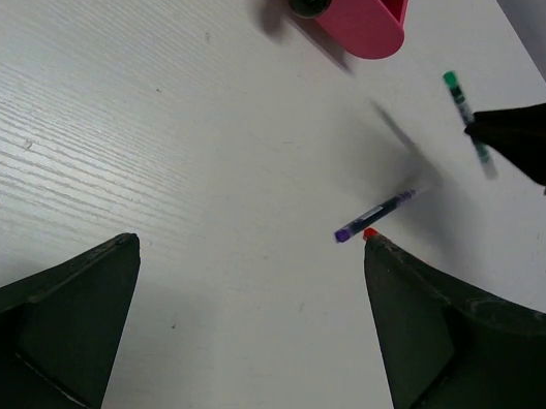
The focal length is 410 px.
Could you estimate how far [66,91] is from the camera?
19.5 cm

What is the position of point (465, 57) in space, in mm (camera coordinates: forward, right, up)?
(504, 240, 183)

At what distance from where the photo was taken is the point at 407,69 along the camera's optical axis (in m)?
0.409

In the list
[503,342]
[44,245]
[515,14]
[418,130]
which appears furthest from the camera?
[515,14]

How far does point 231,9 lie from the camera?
0.871 feet

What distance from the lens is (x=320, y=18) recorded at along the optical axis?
0.298 metres

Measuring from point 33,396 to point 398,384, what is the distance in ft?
0.297

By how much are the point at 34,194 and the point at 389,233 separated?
283 mm

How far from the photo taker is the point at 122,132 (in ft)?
0.698

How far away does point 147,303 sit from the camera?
0.709 ft

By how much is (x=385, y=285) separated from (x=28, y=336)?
0.094 metres

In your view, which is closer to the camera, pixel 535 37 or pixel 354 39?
pixel 354 39

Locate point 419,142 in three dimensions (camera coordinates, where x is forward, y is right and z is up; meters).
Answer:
(0.413, 0.148, 0.064)

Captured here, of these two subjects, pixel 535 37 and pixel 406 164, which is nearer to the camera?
pixel 406 164

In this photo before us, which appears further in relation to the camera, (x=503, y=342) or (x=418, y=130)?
(x=418, y=130)

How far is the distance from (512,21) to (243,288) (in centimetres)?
65.4

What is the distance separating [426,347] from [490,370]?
1.07 inches

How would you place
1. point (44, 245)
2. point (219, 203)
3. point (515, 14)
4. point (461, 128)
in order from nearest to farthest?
point (44, 245) → point (219, 203) → point (461, 128) → point (515, 14)

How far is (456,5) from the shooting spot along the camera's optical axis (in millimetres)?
499

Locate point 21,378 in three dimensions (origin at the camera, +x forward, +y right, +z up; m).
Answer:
(0.079, -0.050, -0.034)

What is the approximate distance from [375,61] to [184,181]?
0.762ft

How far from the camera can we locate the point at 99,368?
0.380 feet

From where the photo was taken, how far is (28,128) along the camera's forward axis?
7.22 inches
